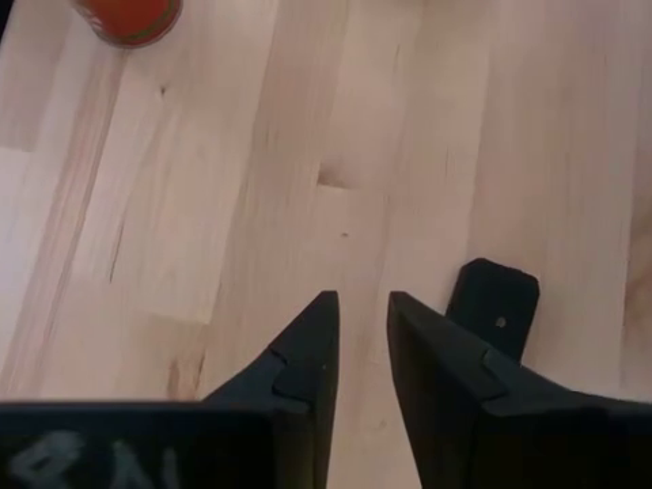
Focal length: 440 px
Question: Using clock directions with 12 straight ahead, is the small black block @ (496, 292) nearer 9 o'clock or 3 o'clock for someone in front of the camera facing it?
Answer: 9 o'clock

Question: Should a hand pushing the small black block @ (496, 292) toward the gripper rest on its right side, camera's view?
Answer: yes

